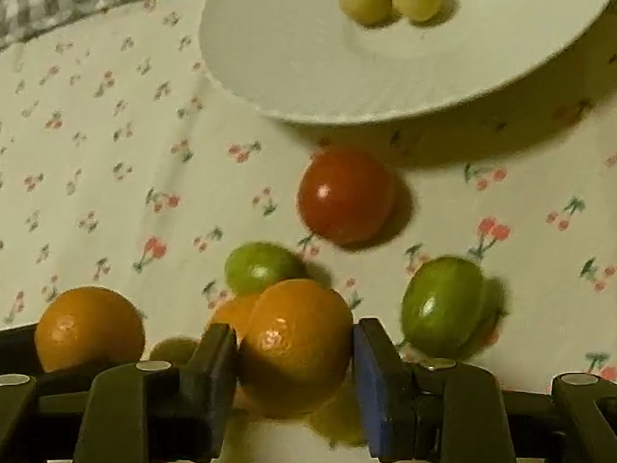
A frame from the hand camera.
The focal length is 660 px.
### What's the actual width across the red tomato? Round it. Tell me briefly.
roughly 4 centimeters

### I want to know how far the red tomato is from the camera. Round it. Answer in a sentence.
It's about 25 centimeters away.

